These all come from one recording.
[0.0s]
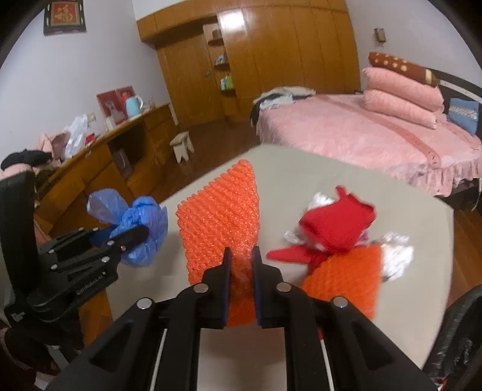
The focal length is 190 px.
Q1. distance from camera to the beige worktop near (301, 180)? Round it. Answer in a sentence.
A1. The beige worktop near (301, 180) sits 38 cm from the camera.

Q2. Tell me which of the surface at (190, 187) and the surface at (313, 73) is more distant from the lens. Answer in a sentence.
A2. Between the surface at (190, 187) and the surface at (313, 73), the object deeper in the scene is the surface at (313, 73).

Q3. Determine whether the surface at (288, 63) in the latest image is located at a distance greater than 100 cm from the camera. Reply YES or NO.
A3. YES

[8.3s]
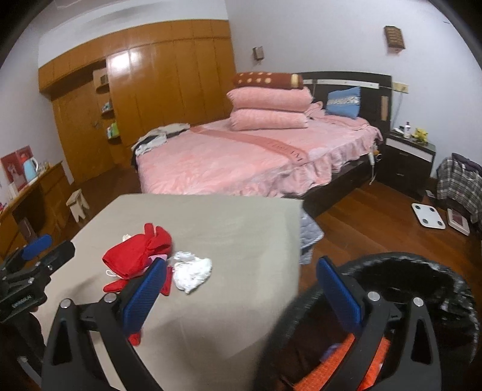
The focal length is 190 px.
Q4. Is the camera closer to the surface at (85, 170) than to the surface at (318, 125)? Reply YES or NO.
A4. NO

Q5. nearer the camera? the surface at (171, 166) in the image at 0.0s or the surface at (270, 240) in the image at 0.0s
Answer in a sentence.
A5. When the surface at (171, 166) in the image at 0.0s and the surface at (270, 240) in the image at 0.0s are compared by distance to the camera, the closer is the surface at (270, 240) in the image at 0.0s.

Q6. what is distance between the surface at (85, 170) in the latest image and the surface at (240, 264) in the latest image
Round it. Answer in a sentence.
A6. The real-world distance between the surface at (85, 170) in the latest image and the surface at (240, 264) in the latest image is approximately 385 cm.

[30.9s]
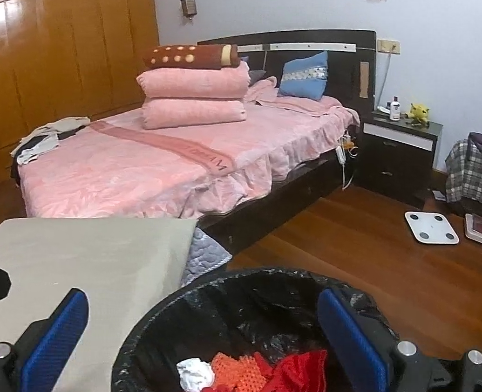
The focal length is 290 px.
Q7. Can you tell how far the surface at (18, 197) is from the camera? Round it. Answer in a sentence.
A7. In this image, the depth of the surface at (18, 197) is roughly 203 cm.

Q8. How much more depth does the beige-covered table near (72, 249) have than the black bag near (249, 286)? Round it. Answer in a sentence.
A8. The depth gap between the black bag near (249, 286) and the farther beige-covered table near (72, 249) is 9 cm.

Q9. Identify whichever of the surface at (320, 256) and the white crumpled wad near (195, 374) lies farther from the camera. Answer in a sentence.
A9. Comparing the white crumpled wad near (195, 374) and the surface at (320, 256), the more distant object is the surface at (320, 256).

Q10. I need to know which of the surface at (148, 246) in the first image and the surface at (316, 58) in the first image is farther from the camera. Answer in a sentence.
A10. Comparing how far the surface at (148, 246) in the first image and the surface at (316, 58) in the first image are from the camera, the farther is the surface at (316, 58) in the first image.

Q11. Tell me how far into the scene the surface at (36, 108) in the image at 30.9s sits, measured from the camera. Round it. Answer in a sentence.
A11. Seen from the camera, the surface at (36, 108) in the image at 30.9s lies at a depth of 249 cm.

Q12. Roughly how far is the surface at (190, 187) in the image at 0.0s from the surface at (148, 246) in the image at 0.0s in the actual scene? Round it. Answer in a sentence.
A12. distance from the surface at (190, 187) in the image at 0.0s to the surface at (148, 246) in the image at 0.0s is roughly 29 cm

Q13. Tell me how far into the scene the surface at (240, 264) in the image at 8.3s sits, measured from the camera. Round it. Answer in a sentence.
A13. The camera sees the surface at (240, 264) in the image at 8.3s at a depth of 28 cm.

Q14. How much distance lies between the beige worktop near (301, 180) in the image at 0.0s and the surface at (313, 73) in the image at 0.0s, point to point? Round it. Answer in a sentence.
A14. The distance of the beige worktop near (301, 180) in the image at 0.0s from the surface at (313, 73) in the image at 0.0s is about 310 cm.

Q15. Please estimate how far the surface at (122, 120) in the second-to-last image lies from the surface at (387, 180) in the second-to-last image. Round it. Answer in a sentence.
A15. Taking depth into account, the surface at (122, 120) in the second-to-last image and the surface at (387, 180) in the second-to-last image are 355 cm apart.

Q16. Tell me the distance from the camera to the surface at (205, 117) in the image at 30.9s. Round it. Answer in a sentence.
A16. The z-distance from the camera to the surface at (205, 117) in the image at 30.9s is 149 cm.

